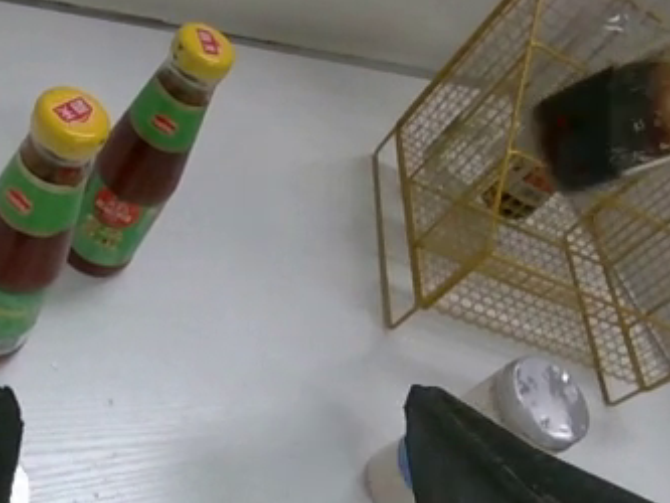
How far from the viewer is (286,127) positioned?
0.737 m

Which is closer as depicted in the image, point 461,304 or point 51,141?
point 51,141

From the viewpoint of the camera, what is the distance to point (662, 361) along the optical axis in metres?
0.864

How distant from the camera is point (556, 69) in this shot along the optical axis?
0.654m

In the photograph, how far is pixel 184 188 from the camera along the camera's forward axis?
24.30 inches

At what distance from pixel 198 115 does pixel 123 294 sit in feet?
0.496

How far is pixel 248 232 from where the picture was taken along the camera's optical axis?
24.76 inches

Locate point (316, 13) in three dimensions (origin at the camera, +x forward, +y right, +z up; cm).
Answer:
(82.7, -2.1, 24.2)

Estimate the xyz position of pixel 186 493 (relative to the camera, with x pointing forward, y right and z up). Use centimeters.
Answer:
(46.3, -9.0, -14.7)

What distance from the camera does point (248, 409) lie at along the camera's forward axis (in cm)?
52.6

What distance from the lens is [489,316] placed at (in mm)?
735

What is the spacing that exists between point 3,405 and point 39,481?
31.9 cm

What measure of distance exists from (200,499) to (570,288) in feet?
1.609

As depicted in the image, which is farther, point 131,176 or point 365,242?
point 365,242

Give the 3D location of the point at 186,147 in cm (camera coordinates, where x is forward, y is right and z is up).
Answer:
(45.4, -8.6, 6.0)

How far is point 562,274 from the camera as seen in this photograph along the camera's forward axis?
0.844 metres

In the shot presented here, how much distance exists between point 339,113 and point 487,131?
153 mm

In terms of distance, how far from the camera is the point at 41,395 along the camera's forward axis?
448mm

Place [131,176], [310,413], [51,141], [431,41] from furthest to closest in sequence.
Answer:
[431,41]
[310,413]
[131,176]
[51,141]

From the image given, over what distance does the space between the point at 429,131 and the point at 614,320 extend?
0.901ft

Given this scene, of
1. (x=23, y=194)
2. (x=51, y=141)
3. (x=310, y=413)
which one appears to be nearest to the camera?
(x=51, y=141)

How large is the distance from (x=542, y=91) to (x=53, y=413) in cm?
45.5

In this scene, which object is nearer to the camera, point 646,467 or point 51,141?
point 51,141
